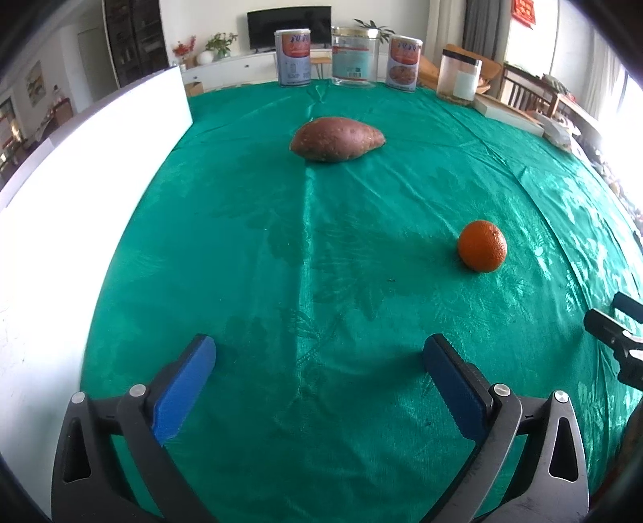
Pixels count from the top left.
point (506, 330) z distance from camera ... 11.2 cm
pixel of the brown sweet potato ... (336, 139)
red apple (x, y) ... not visible
the orange distance from lens ... 12.2 cm
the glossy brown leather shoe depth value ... not in frame
point (321, 296) depth from viewpoint ... 12.8 cm
